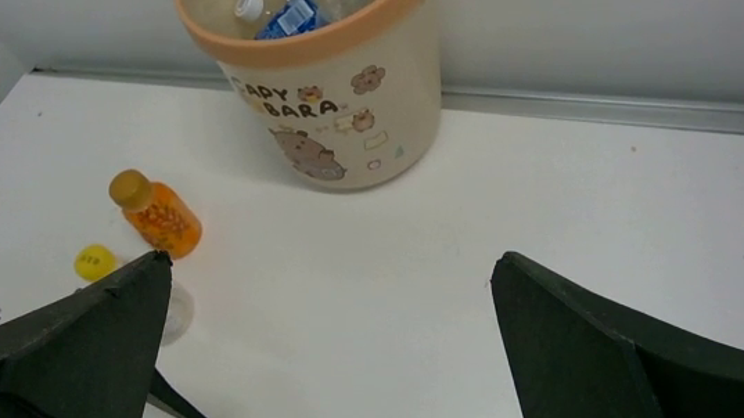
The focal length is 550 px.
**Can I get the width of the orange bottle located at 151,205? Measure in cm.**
6 cm.

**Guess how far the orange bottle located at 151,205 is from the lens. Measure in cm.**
57 cm.

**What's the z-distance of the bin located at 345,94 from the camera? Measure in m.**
0.48 m.

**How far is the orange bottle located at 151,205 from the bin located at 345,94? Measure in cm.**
25 cm.

